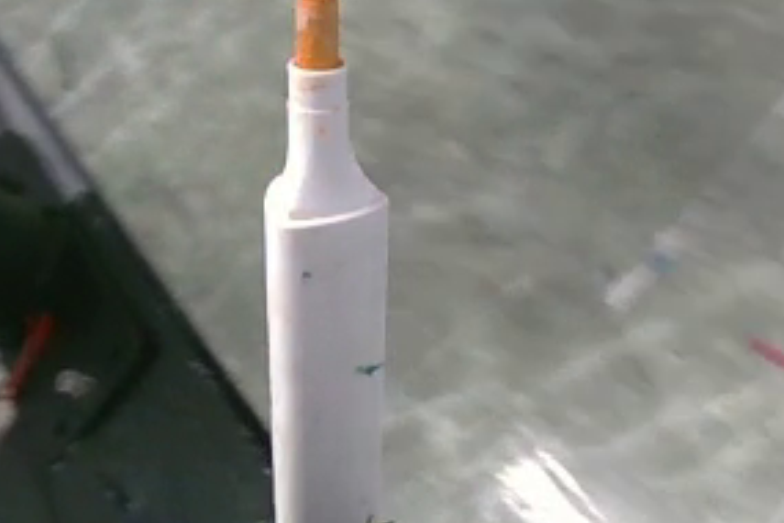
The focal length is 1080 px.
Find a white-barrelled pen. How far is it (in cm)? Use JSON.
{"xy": [325, 207], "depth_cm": 10.6}
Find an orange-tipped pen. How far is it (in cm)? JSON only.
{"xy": [320, 1], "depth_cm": 10.1}
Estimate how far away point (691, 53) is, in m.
0.321
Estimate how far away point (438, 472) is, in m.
0.338
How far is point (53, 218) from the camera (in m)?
0.492
